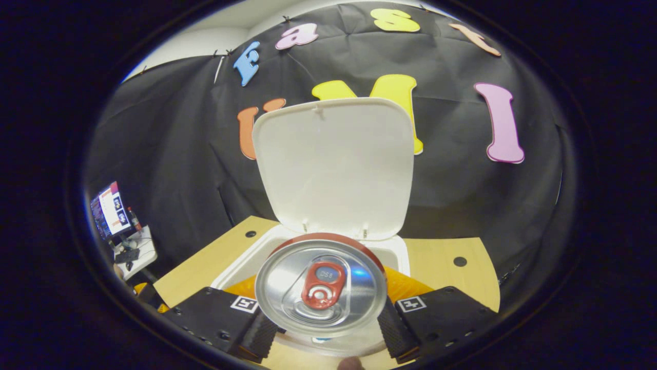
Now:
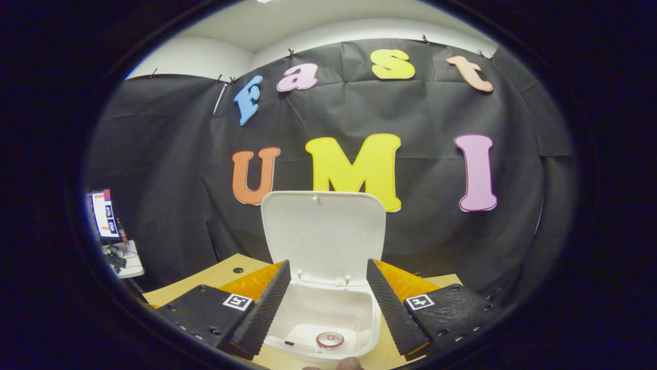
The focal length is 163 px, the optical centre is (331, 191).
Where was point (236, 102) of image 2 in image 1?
[235, 68]
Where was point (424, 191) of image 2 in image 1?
[447, 135]
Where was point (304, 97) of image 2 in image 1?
[305, 50]
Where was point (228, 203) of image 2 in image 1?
[237, 163]
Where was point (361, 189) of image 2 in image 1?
hidden
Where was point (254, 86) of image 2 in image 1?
[253, 51]
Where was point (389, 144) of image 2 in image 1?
[404, 83]
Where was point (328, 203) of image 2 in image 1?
[333, 116]
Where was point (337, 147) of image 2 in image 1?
[346, 88]
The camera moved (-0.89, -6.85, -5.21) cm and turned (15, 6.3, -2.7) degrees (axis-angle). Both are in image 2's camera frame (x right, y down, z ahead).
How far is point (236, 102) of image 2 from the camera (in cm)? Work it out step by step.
Same point in image 1: (235, 68)
Lens distortion: too large to triangulate
Depth by eye ≈ 78.4 cm
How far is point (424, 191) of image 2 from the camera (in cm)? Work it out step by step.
Same point in image 1: (447, 135)
Lens distortion: too large to triangulate
Depth by eye ≈ 49.0 cm
